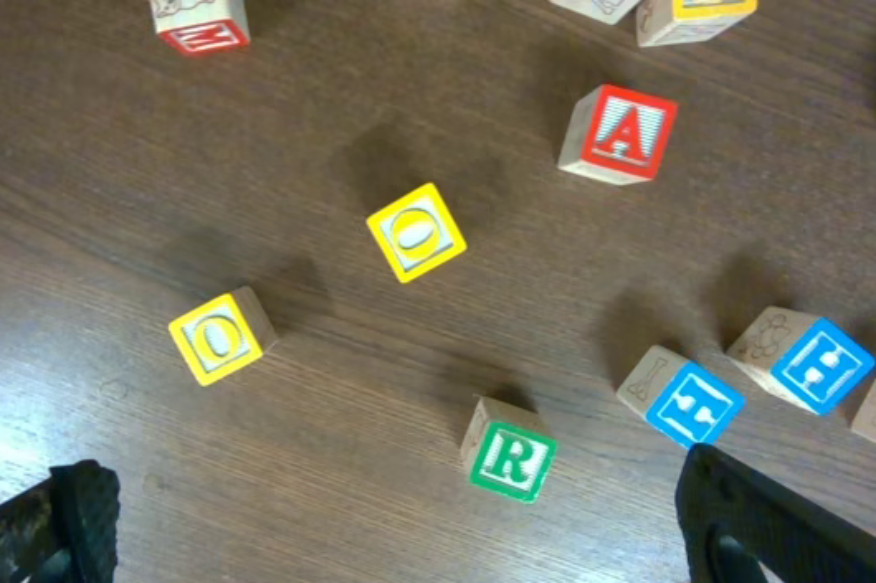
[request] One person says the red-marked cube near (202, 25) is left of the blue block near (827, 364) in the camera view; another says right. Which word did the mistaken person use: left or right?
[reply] right
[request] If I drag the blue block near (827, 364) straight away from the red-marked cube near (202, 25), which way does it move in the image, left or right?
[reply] right
